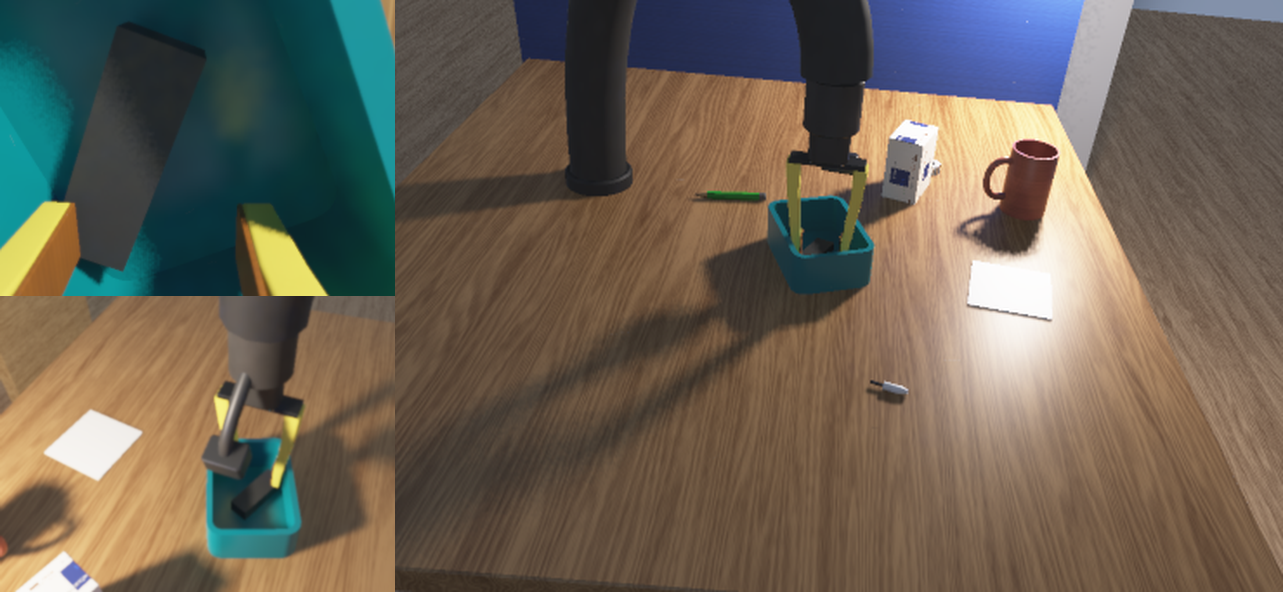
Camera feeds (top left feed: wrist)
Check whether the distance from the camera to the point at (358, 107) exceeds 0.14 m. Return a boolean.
False
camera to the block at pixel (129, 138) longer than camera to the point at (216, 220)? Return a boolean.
False
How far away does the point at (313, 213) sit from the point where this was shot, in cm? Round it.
12 cm
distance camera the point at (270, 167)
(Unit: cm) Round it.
12 cm
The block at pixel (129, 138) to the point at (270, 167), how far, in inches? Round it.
2 in
